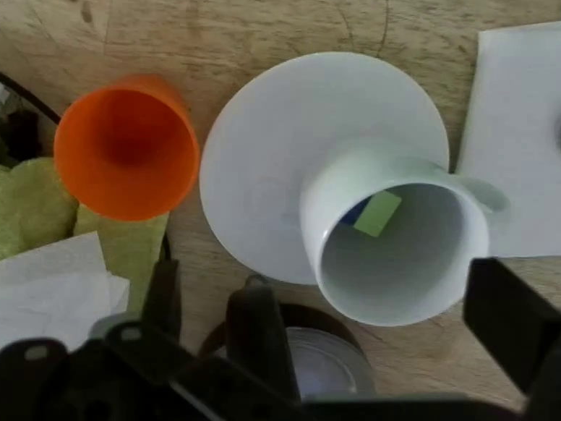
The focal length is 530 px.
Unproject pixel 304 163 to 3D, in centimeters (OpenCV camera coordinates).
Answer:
(1.6, -3.3, 37.4)

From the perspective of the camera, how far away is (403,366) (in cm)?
47.3

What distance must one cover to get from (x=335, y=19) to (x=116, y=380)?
0.29m

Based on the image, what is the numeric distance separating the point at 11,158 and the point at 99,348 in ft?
0.94

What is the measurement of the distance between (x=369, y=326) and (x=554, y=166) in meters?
0.18

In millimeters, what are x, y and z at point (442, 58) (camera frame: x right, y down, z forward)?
(105, -99, 361)

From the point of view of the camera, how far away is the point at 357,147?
0.34 metres

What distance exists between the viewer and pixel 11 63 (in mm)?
330

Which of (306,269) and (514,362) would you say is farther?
(306,269)

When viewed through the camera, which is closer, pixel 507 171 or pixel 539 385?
pixel 539 385

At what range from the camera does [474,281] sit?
6.34 inches

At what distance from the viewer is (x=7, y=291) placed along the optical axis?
12.40 inches

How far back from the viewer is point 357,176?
292 mm

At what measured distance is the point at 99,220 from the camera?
35.5cm

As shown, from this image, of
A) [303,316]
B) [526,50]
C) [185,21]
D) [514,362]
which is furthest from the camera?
[303,316]

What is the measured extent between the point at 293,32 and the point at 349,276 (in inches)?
6.26

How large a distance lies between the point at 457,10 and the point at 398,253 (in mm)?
158

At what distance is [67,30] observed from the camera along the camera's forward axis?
0.33 metres

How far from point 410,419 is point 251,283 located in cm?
32.4

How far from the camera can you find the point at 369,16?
1.131 feet

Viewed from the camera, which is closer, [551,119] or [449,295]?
[449,295]

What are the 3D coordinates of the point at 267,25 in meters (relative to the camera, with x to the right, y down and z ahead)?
(-0.009, -0.117, 0.339)

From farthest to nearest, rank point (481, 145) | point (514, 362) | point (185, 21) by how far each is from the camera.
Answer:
1. point (481, 145)
2. point (185, 21)
3. point (514, 362)
